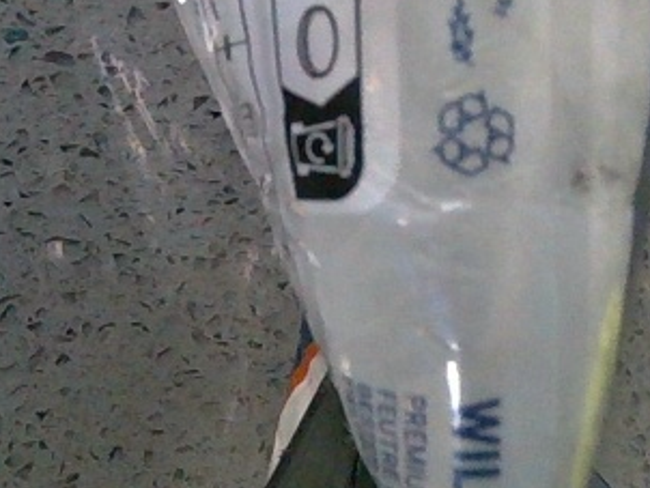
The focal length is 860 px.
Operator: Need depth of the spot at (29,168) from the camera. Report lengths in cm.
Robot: 14.4 cm.
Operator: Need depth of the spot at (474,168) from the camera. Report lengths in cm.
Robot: 6.0 cm.
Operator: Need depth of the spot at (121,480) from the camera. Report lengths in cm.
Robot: 14.9 cm.
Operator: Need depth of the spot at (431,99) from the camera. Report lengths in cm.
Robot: 6.0 cm.
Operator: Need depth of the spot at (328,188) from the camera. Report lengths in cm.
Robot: 6.5 cm.
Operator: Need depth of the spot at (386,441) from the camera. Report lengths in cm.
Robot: 6.6 cm.
